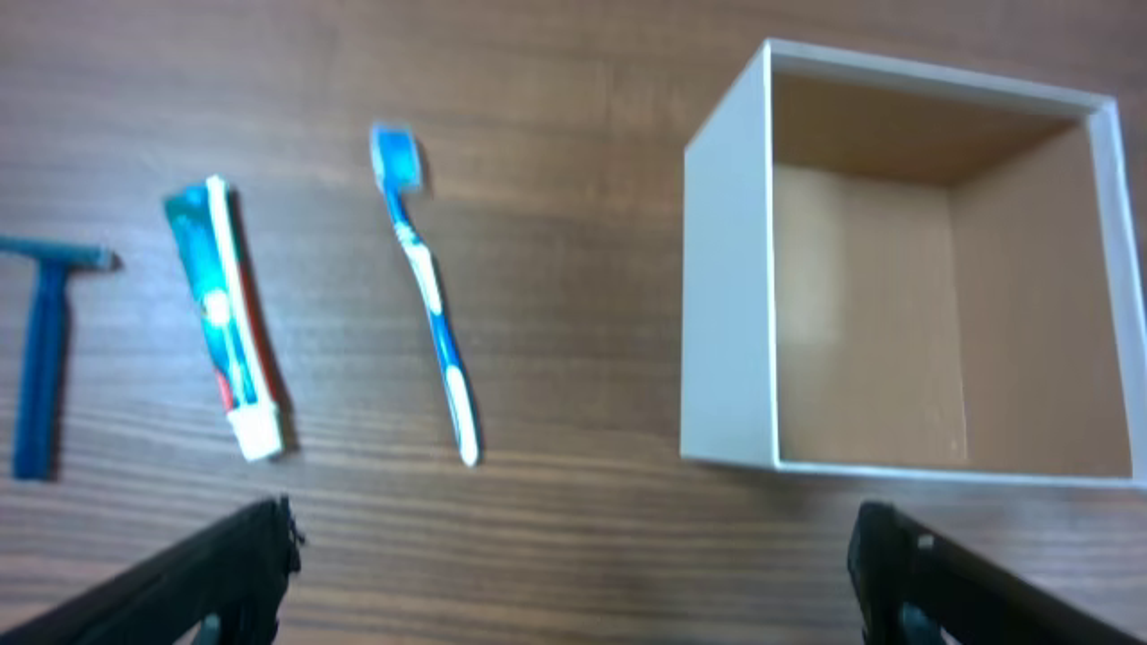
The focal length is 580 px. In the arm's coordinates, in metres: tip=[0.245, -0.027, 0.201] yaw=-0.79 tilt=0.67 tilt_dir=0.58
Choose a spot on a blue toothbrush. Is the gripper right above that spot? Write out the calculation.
Blue toothbrush: pixel (396, 162)
Going straight down, the gripper lands at: (507, 469)
Error right in the image ≈ -0.065 m
Error up in the image ≈ 0.162 m
Image right, in the arm's axes = (cos(yaw), sin(yaw)) = (cos(-0.79), sin(-0.79)) = (0.704, -0.710)
Image up, in the arm's axes = (-sin(yaw), cos(yaw)) = (0.710, 0.704)
Move = error right × image right + error up × image up = -0.065 × (0.704, -0.710) + 0.162 × (0.710, 0.704) = (0.069, 0.160) m
Target = tip + move = (0.245, -0.027) + (0.069, 0.160) = (0.314, 0.133) m
Length of the move = √(0.069² + 0.160²) = 0.174 m
Lined up (within 0.02 m)? 0.174 ≥ 0.02, so no
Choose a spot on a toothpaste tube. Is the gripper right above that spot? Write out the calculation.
Toothpaste tube: pixel (198, 208)
Going straight down, the gripper lands at: (507, 469)
Error right in the image ≈ -0.160 m
Error up in the image ≈ 0.128 m
Image right, in the arm's axes = (cos(yaw), sin(yaw)) = (cos(-0.79), sin(-0.79)) = (0.704, -0.710)
Image up, in the arm's axes = (-sin(yaw), cos(yaw)) = (0.710, 0.704)
Move = error right × image right + error up × image up = -0.160 × (0.704, -0.710) + 0.128 × (0.710, 0.704) = (-0.022, 0.204) m
Target = tip + move = (0.245, -0.027) + (-0.022, 0.204) = (0.223, 0.177) m
Length of the move = √((-0.022)² + 0.204²) = 0.205 m
Lined up (within 0.02 m)? 0.205 ≥ 0.02, so no
